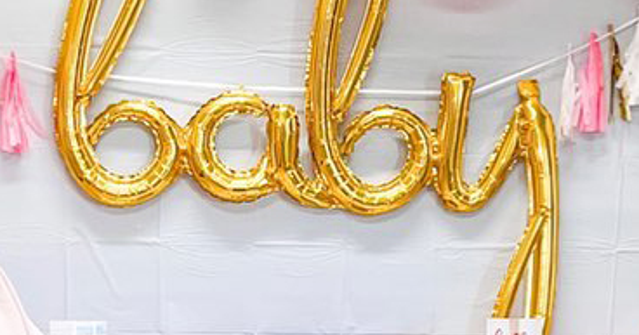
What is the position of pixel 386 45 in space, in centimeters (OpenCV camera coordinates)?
(14, -26, 279)

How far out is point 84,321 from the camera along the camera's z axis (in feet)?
8.39

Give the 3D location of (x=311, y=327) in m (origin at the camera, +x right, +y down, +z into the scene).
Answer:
(-0.02, 0.34, 2.77)

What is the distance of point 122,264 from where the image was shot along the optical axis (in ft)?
8.96

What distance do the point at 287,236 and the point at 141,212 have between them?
315 mm

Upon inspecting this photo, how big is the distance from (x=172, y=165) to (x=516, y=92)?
752 millimetres

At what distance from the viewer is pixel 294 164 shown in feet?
9.00

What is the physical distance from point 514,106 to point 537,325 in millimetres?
479

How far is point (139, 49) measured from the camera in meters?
2.74

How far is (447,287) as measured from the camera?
2791 millimetres

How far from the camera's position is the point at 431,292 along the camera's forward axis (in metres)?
2.79

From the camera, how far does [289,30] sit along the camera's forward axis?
9.09ft

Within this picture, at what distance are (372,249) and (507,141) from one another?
1.21 feet

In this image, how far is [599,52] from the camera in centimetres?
278

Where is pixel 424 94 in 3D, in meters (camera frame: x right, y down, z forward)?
(0.22, -0.16, 2.79)

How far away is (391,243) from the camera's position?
2786mm

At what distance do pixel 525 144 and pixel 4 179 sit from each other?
1104mm

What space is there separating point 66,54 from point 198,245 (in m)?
0.48
